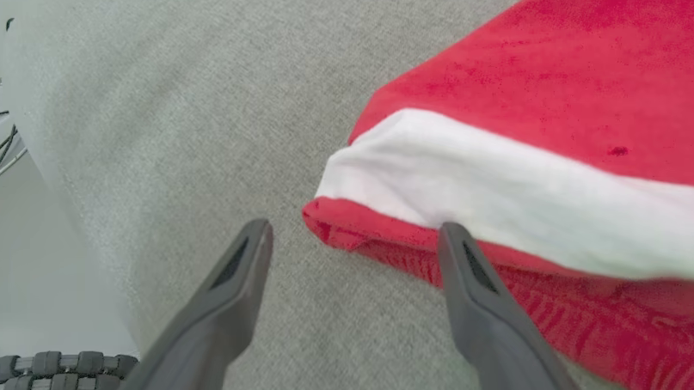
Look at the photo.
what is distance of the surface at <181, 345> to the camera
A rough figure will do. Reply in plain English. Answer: About 0.07 metres.
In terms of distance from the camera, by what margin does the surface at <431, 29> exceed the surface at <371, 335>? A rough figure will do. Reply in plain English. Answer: Depth difference is 0.04 metres.
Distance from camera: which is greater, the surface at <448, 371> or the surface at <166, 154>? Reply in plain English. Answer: The surface at <166, 154> is the farther one.
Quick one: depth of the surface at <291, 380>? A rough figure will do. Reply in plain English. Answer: Roughly 0.13 metres.
